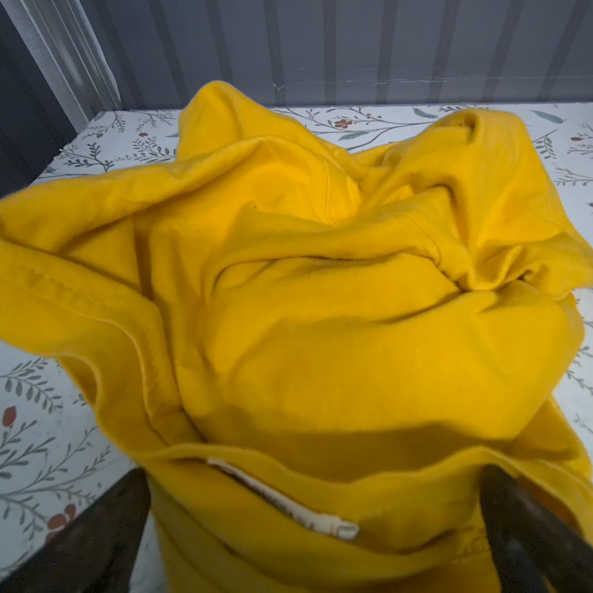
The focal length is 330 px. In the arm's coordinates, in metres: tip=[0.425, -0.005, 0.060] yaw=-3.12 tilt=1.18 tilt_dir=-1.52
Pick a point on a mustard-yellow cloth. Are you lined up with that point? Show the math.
Mustard-yellow cloth: pixel (326, 307)
Where the gripper would land if lowered vertically: (318, 519)
Offset right in the image ≈ 0.006 m
Offset up in the image ≈ 0.058 m
Image right, in the arm's axes = (cos(yaw), sin(yaw)) = (cos(-3.12), sin(-3.12)) = (-1.000, -0.022)
Image up, in the arm's axes = (-sin(yaw), cos(yaw)) = (0.022, -1.000)
Move = offset right · image right + offset up · image up = 0.006 · (-1.000, -0.022) + 0.058 · (0.022, -1.000) = (-0.005, -0.058) m
Target = tip + move = (0.425, -0.005) + (-0.005, -0.058) = (0.420, -0.063) m
Length of the move = √((-0.005)² + (-0.058)²) = 0.058 m
Lined up (within 0.02 m)? 0.058 ≥ 0.02, so no
